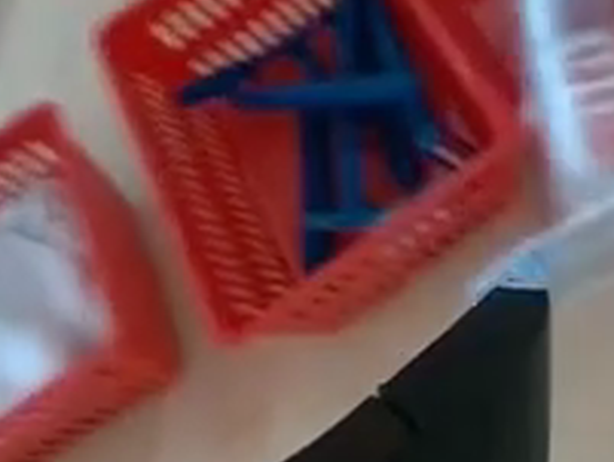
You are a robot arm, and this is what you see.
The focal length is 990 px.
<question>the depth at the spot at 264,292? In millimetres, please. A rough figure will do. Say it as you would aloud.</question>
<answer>three hundred sixty-four millimetres</answer>
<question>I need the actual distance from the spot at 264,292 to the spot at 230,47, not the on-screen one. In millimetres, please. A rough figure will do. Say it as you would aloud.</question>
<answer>one hundred fourteen millimetres</answer>
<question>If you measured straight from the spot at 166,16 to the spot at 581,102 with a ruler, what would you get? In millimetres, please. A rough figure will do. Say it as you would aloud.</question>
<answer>two hundred twenty-seven millimetres</answer>
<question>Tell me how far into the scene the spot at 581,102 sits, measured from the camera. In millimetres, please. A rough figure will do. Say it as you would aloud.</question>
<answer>two hundred eighteen millimetres</answer>
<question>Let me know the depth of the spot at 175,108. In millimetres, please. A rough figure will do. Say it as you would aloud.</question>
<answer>four hundred twelve millimetres</answer>
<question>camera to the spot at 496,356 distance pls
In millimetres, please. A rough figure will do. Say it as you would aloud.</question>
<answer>eighty-three millimetres</answer>
